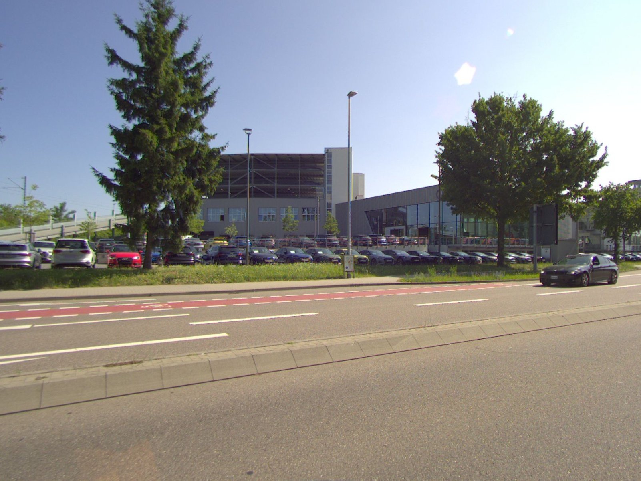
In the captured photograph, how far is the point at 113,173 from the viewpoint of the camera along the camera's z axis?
18.9m

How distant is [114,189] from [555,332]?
62.7 feet

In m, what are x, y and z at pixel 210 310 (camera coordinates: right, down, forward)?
(-2.62, 1.61, 9.46)

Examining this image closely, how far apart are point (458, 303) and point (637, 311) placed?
3.93 meters

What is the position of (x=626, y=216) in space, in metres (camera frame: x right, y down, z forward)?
(33.02, -2.51, 41.85)

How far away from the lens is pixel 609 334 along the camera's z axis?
265 inches

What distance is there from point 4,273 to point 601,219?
5109 centimetres

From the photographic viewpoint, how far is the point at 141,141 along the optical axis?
16934 mm

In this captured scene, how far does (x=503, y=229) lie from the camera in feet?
111

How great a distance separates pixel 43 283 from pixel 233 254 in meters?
10.6

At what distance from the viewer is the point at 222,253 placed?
24455 millimetres

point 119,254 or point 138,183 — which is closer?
point 138,183

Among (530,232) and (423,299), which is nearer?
(423,299)

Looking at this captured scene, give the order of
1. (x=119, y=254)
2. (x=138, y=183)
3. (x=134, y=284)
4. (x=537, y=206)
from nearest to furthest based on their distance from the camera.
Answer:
(x=134, y=284) → (x=138, y=183) → (x=119, y=254) → (x=537, y=206)

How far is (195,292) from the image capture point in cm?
1498

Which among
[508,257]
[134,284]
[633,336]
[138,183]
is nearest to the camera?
[633,336]

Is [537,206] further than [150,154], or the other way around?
[537,206]

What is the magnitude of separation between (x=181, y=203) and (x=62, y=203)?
2855 inches

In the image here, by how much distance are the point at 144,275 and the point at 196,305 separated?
8347 mm

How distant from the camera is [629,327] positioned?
280 inches

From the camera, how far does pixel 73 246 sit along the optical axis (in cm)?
2020

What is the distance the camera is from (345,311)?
904 cm

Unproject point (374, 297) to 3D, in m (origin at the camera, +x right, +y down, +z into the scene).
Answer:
(1.70, 1.72, 12.43)
